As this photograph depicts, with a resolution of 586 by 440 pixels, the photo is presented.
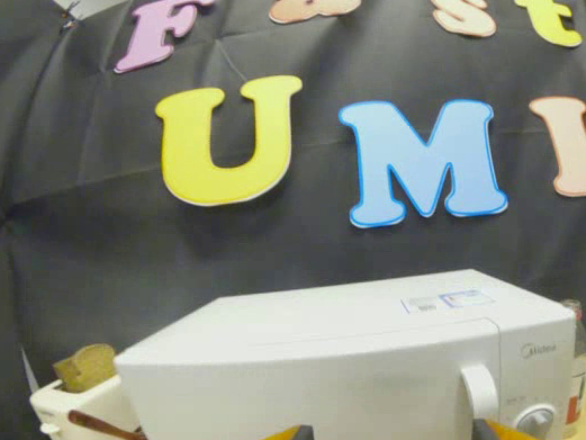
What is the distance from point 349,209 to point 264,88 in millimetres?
390

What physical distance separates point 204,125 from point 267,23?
403 mm

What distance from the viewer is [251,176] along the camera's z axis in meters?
0.774

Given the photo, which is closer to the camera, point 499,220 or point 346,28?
point 499,220

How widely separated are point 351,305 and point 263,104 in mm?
591

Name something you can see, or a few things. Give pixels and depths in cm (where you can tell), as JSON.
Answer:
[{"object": "round knob", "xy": [535, 421], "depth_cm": 21.8}, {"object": "door handle", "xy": [479, 394], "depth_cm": 21.1}, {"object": "toaster", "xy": [82, 424]}, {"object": "microwave oven", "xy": [346, 385], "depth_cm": 25.9}]

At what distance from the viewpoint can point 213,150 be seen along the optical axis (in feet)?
2.624

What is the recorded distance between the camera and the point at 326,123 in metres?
0.788

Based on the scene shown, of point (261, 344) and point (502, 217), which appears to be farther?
point (502, 217)

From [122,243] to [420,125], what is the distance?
29.42 inches

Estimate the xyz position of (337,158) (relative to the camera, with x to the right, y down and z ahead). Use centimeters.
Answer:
(9.3, -15.3, 76.9)

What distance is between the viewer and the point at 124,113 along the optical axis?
0.846 m

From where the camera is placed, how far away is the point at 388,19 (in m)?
0.843

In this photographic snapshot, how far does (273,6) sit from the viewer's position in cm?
91.2

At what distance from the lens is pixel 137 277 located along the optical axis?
2.488ft

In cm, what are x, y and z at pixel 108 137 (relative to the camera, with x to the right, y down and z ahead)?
(-49.3, -25.0, 83.1)

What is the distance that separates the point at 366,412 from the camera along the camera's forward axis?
10.03 inches

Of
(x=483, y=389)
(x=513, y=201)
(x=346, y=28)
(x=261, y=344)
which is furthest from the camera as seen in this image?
(x=346, y=28)
